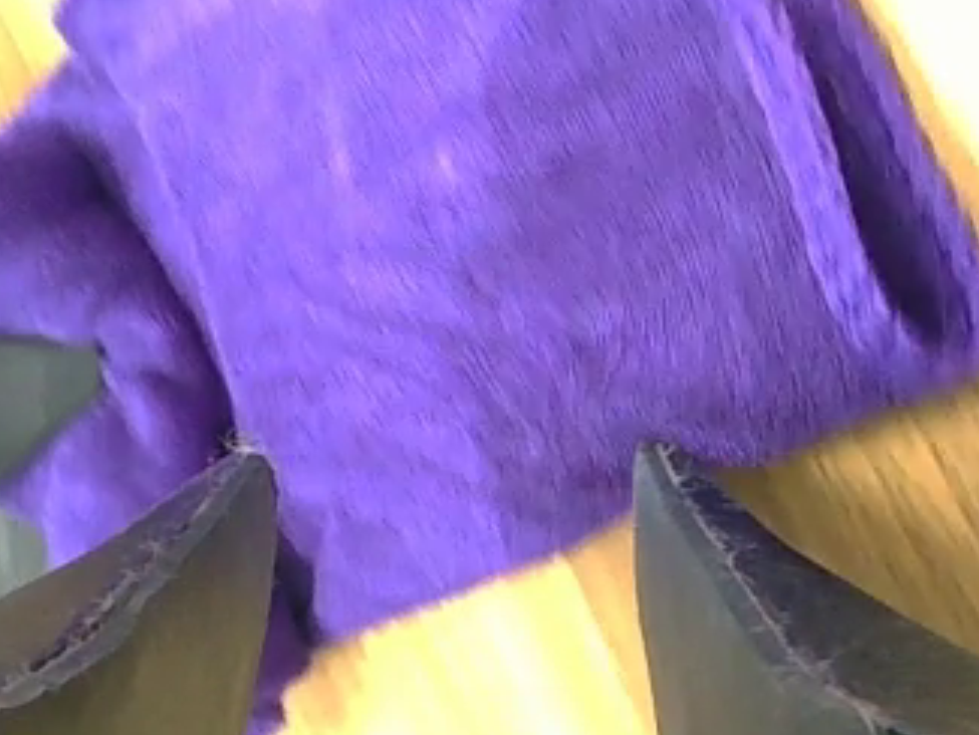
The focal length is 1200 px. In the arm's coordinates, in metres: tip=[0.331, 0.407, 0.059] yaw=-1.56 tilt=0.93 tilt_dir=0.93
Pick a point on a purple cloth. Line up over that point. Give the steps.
Purple cloth: at (471, 152)
Going straight down, the gripper lands at: (573, 418)
Error right in the image ~ -0.016 m
Error up in the image ~ 0.034 m
Image right, in the arm's axes = (cos(yaw), sin(yaw)) = (cos(-1.56), sin(-1.56)) = (0.011, -1.000)
Image up, in the arm's axes = (-sin(yaw), cos(yaw)) = (1.000, 0.011)
Move = error right * image right + error up * image up = -0.016 * (0.011, -1.000) + 0.034 * (1.000, 0.011) = (0.034, 0.016) m
New position = tip + move = (0.331, 0.407) + (0.034, 0.016) = (0.365, 0.423) m
Distance to move = sqrt(0.034**2 + 0.016**2) = 0.038 m
Lined up before moving (within 0.02 m)? 0.038 >= 0.02, so no
